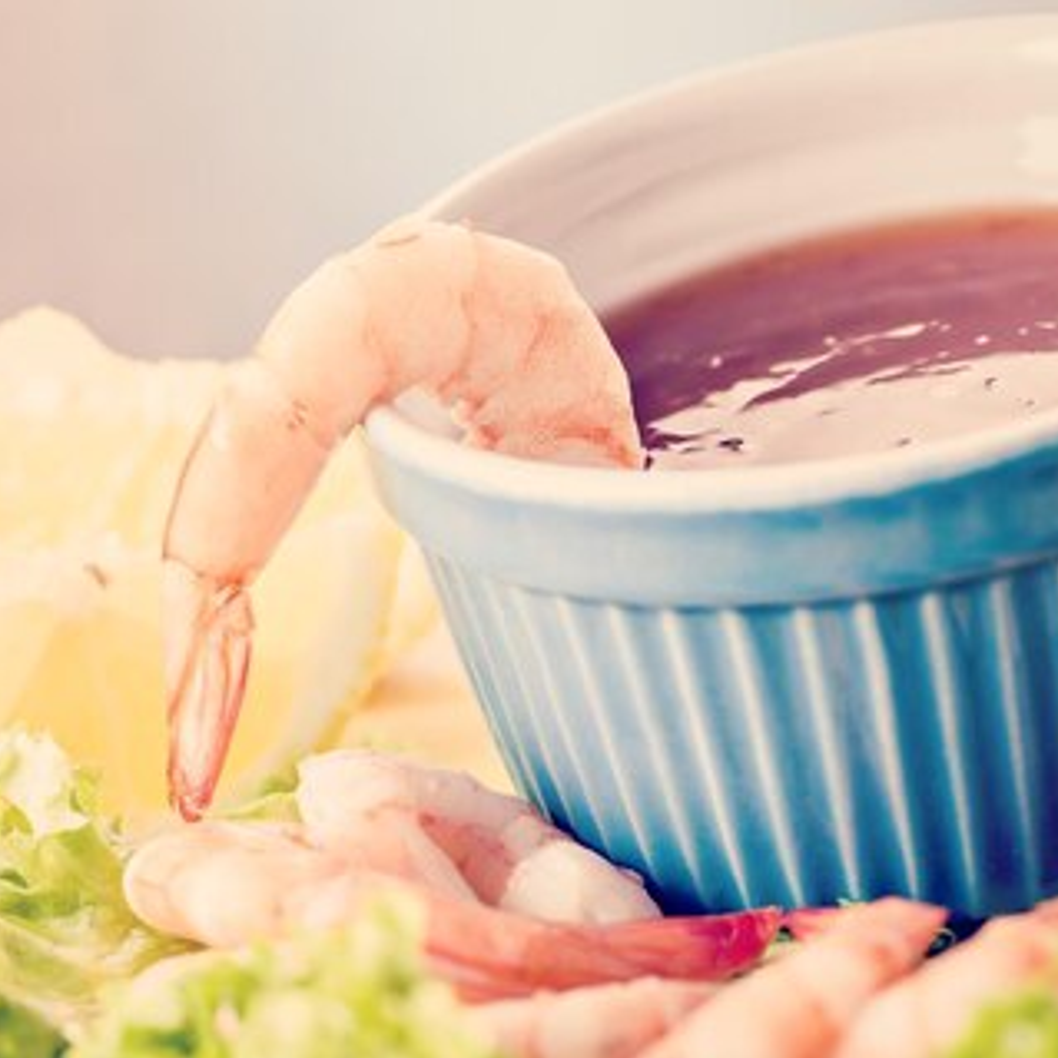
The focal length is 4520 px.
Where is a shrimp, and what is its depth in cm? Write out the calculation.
Location: (452, 930)
Edge pixels: (127, 870), (751, 963)
Apparent size = √((751 − 127)² + (963 − 870)²) = 631 px
Real size ≈ 5.8 cm
Distance from the camera = focal length × real size ÷ apparent size = 4520 × 5.8 ÷ 631 = 41.5 cm
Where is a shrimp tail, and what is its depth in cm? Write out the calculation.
Location: (203, 681)
Edge pixels: (194, 820), (207, 578)
Apparent size = √((207 − 194)² + (820 − 578)²) = 242 px
Real size ≈ 2.4 cm
Distance from the camera = focal length × real size ÷ apparent size = 4520 × 2.4 ÷ 242 = 44.8 cm
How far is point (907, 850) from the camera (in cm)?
42.5
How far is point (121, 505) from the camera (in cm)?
53.5
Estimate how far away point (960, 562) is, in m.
0.397
